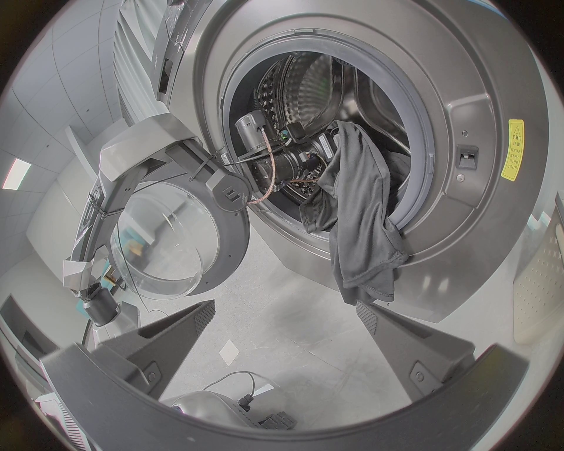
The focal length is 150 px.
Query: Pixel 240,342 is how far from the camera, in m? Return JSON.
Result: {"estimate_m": 0.51}
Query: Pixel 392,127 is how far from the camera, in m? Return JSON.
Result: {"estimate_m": 0.28}
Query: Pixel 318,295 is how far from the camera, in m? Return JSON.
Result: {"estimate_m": 0.53}
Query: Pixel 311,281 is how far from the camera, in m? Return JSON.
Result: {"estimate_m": 0.59}
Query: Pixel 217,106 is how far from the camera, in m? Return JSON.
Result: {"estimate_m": 0.21}
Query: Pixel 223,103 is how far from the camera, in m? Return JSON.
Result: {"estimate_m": 0.18}
